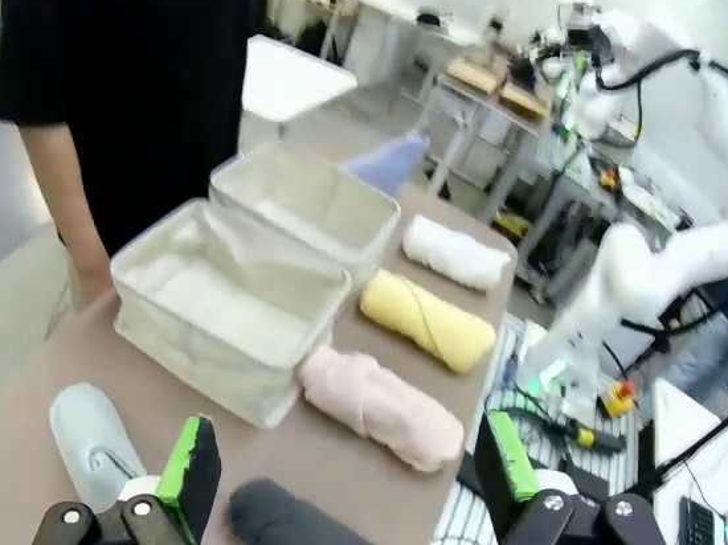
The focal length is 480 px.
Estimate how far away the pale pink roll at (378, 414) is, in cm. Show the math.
Real size ≈ 9.2 cm
Opposite edges: (365, 435), (401, 380)
Apparent size = √((401 − 365)² + (435 − 380)²) = 66 px
Depth = focal length × real size / apparent size = 480 × 9.2 / 66 = 66.9 cm
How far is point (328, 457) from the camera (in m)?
0.63
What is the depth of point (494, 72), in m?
2.16
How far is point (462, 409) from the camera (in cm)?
75.3
